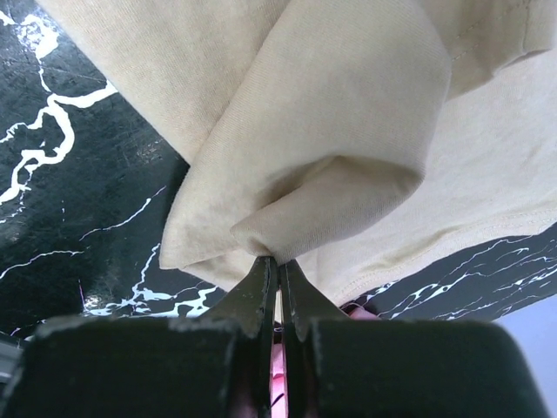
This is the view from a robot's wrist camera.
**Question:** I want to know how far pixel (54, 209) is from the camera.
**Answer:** around 15.3 cm

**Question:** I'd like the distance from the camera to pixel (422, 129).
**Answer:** around 13.3 cm

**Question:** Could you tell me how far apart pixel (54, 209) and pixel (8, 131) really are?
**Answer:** around 4.0 cm

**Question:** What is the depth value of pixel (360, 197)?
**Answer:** around 13.7 cm

